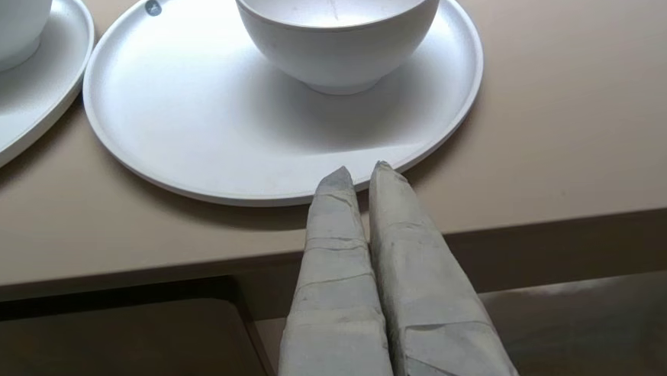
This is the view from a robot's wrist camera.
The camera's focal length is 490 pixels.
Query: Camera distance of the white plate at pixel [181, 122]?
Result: 27.2 cm
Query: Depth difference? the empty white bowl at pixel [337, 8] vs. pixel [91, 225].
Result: 5.9 cm
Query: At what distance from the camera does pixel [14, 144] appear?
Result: 25.6 cm
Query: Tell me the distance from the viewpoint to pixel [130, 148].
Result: 25.7 cm
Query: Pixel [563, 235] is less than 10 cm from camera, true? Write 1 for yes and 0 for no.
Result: 0
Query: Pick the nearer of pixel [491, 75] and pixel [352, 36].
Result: Pixel [352, 36]
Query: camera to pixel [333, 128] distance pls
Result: 26.4 cm
